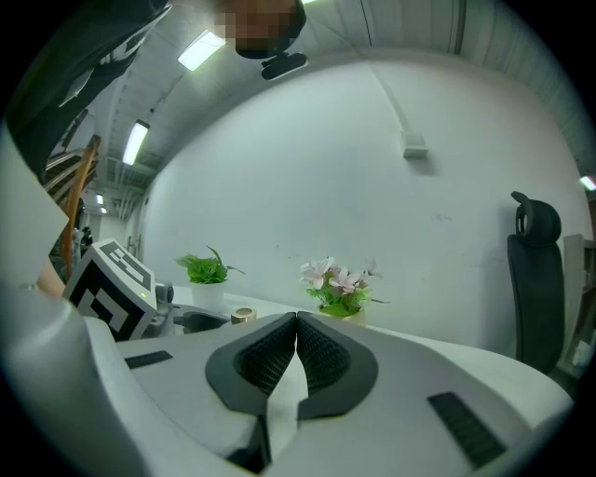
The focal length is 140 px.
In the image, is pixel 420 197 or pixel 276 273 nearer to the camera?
pixel 420 197

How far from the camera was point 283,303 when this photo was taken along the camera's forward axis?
0.49 meters

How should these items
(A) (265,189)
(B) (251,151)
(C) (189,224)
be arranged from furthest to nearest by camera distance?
(C) (189,224) → (B) (251,151) → (A) (265,189)

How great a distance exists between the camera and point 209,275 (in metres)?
0.33

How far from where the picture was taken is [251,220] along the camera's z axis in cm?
60.8

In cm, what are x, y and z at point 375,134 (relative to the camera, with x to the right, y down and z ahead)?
(28.8, -39.1, 41.3)

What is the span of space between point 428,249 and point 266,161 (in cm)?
72.6

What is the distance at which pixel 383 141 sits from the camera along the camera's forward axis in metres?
0.40

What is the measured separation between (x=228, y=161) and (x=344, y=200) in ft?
2.45

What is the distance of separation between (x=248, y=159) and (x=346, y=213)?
1.958ft

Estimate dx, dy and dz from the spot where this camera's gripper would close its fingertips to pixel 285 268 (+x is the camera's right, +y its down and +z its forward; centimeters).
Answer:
(-4.0, 5.5, 39.9)

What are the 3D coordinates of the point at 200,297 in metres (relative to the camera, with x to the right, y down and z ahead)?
(-0.267, 0.160, 0.323)

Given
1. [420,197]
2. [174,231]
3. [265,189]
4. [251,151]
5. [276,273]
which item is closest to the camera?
[420,197]

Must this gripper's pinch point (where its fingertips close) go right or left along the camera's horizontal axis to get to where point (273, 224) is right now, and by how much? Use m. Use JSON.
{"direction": "left", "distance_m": 0.093}

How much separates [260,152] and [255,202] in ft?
0.93

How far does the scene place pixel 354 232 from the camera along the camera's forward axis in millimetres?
421

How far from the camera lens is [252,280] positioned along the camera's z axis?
56.9 cm

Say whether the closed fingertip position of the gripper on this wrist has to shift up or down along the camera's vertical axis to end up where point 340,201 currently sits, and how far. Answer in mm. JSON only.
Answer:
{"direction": "up", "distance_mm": 179}

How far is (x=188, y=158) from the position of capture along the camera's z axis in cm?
109.3

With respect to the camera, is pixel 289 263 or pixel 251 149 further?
pixel 251 149

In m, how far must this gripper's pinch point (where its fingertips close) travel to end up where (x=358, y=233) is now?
0.37

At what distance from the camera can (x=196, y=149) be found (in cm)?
104.5

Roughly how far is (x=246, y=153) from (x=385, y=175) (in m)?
0.70

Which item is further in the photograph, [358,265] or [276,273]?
[276,273]

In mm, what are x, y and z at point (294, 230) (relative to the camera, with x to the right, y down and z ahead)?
(-13, -32, 508)

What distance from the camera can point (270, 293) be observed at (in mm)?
523

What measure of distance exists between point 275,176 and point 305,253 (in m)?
0.36
